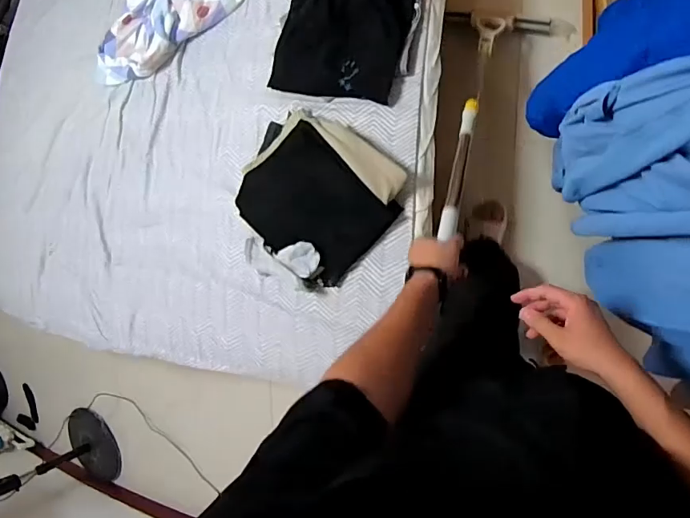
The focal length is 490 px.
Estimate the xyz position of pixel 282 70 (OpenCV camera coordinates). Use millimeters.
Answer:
(-164, -432, 1099)

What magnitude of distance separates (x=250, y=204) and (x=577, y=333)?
2.607 feet

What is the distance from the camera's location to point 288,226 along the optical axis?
108.0 centimetres

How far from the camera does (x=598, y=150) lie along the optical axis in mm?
601

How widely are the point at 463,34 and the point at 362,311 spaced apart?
879mm

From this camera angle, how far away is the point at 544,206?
135.2 cm

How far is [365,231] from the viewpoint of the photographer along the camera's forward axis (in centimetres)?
103.4

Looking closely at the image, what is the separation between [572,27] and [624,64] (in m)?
0.989

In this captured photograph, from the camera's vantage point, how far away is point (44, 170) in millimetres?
1420

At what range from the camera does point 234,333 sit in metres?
1.190

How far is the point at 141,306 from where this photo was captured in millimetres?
1282

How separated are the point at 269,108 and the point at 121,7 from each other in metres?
0.708

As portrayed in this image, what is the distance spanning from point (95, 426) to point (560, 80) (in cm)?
224.9

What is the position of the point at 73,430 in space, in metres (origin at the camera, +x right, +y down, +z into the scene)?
(-1.381, 0.830, 2.034)

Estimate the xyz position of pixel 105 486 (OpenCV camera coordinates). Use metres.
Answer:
(-1.180, 1.035, 1.913)

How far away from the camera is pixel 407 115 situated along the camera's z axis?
3.365 ft

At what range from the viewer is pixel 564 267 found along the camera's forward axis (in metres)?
1.264
